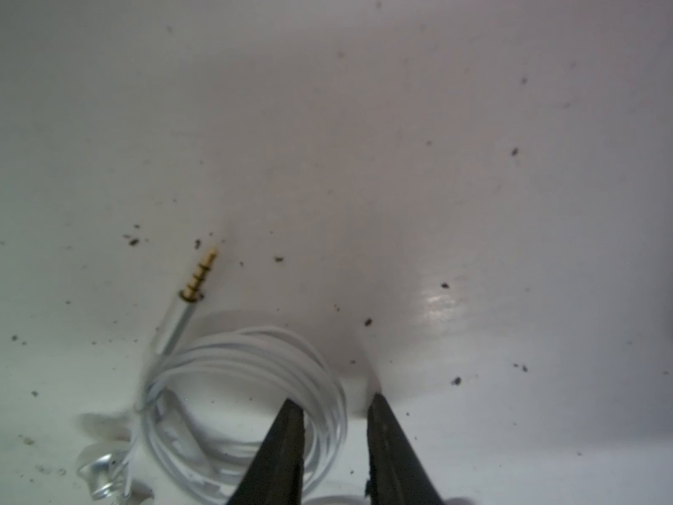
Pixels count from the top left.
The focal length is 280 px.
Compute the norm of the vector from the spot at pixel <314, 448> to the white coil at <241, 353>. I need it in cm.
4.3
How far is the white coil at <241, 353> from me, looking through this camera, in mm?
83
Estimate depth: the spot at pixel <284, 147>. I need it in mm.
62
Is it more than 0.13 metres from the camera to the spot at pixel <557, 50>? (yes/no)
No.
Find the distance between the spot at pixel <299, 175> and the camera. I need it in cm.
6.4
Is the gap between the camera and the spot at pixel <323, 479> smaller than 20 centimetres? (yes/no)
Yes.
